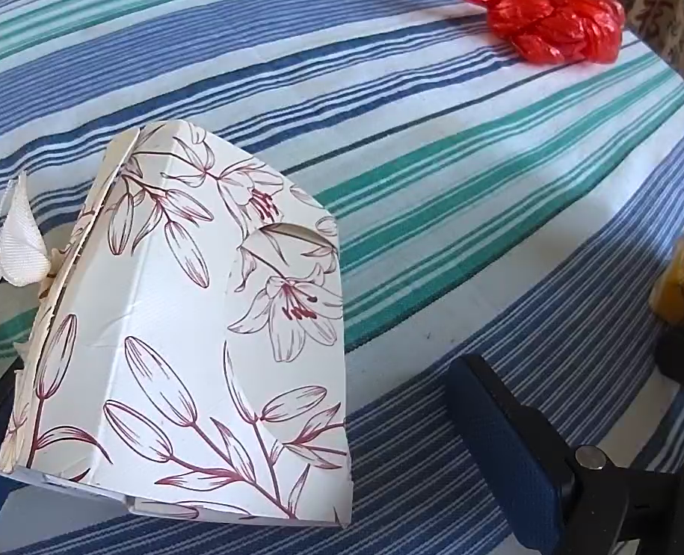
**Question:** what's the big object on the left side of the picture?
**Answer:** It's a white cardboard box or carton with a dark red lily print.

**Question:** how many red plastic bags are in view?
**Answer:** Just one

**Question:** depth from camera for the white ribbon scrap near (x=22, y=243)
Measure in centimeters. Format: JSON
**Answer:** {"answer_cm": 7.7}

**Question:** What's the camera's distance to the striped tablecloth near (x=178, y=32)? Measure in centimeters. Format: JSON
**Answer:** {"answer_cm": 17.9}

**Question:** How far away from the viewer does the spot at (x=489, y=502) sit? Measure in centimeters. Format: JSON
**Answer:** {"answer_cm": 10.2}

**Question:** Tell me by how much the spot at (x=338, y=33) is farther from the camera than the spot at (x=430, y=515). Measure in centimeters. Format: JSON
**Answer:** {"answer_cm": 9.5}

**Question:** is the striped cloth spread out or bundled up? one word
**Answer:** Spread

